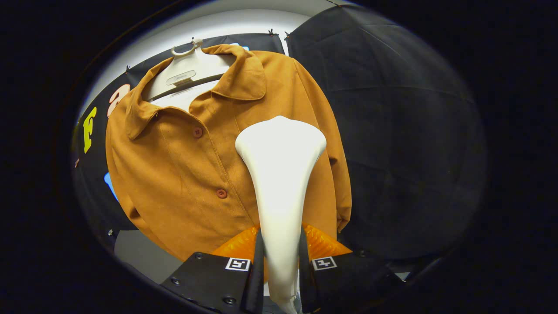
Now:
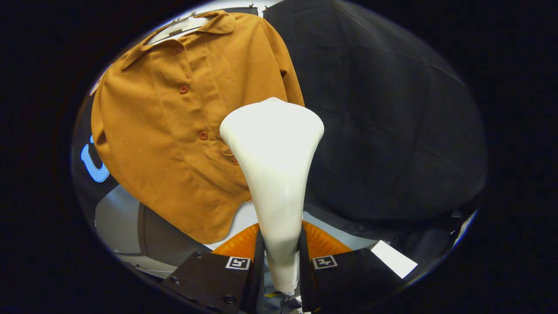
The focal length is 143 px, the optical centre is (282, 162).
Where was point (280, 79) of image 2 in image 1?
[331, 172]
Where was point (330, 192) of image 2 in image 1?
[365, 242]
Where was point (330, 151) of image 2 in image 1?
[369, 206]
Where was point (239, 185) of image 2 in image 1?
hidden
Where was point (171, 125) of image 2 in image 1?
[216, 229]
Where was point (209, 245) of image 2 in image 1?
hidden
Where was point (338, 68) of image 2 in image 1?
[378, 118]
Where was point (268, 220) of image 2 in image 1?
moved
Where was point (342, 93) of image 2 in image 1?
[384, 148]
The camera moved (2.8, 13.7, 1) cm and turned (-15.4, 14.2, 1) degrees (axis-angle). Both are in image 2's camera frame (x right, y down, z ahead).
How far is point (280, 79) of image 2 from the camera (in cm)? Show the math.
In image 1: (331, 172)
Lens distortion: too large to triangulate
Depth by eye ≈ 23.1 cm
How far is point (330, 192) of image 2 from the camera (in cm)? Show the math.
In image 1: (365, 242)
Lens distortion: too large to triangulate
Depth by eye ≈ 86.0 cm
